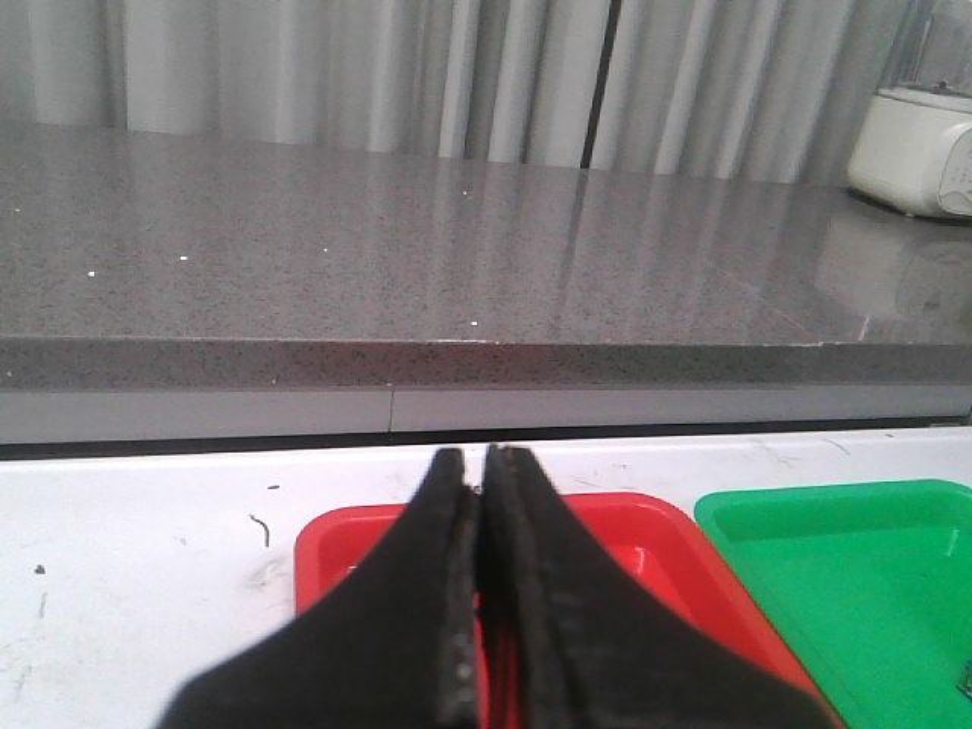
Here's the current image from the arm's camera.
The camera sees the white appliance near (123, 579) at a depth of 44.2 centimeters.
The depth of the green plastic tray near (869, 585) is 51.3 centimeters.
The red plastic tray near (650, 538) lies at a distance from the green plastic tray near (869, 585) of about 15.2 centimeters.
